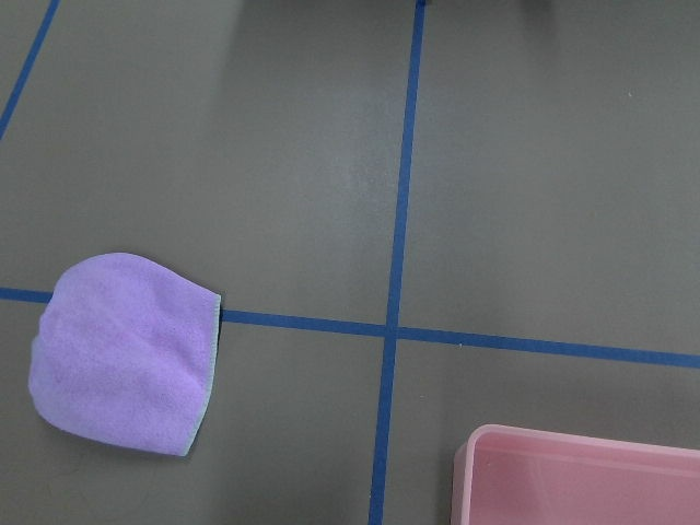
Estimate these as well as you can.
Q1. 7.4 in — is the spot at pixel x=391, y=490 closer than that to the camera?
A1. No.

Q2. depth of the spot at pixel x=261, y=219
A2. Maybe 18.0 in.

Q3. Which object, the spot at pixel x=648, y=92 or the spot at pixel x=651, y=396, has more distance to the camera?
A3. Probably the spot at pixel x=648, y=92.

